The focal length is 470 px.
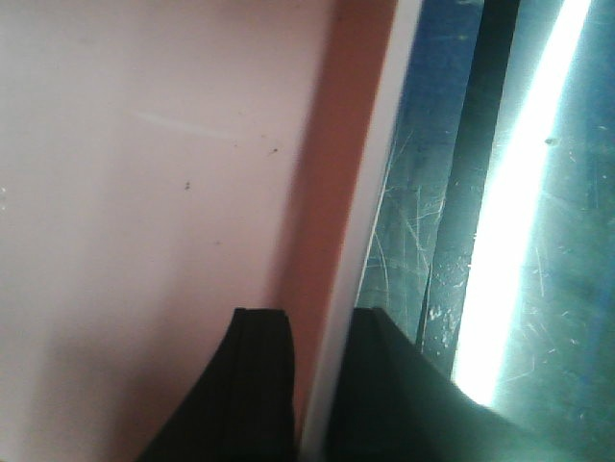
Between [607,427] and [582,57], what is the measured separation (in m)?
0.175

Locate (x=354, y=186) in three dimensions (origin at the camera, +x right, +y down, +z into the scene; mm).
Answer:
(15, -9, 145)

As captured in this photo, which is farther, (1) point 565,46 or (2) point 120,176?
(1) point 565,46

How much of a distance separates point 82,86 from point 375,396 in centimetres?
16.0

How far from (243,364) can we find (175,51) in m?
0.136

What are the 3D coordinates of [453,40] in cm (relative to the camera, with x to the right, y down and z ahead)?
(6.9, -8.2, 22.7)

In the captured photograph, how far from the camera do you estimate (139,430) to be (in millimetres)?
177

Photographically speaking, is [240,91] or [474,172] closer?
[240,91]

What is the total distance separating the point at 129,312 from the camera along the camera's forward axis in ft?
0.584

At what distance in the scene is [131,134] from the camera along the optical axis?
181mm

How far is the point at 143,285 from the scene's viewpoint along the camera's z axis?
179 millimetres

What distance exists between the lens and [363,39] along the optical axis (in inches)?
6.39

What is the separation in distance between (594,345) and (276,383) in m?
0.219

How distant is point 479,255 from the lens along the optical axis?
0.231m

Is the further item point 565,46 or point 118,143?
point 565,46

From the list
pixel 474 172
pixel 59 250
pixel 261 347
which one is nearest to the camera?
pixel 261 347

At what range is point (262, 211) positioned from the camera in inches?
7.25

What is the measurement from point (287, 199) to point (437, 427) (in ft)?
0.407

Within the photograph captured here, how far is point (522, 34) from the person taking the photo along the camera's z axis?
228 mm

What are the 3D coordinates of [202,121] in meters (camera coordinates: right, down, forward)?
(-0.040, -0.036, 0.183)

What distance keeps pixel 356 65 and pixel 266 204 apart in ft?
0.199

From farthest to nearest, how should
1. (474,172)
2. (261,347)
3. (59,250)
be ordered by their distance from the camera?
(474,172), (59,250), (261,347)

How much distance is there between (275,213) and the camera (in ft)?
0.603
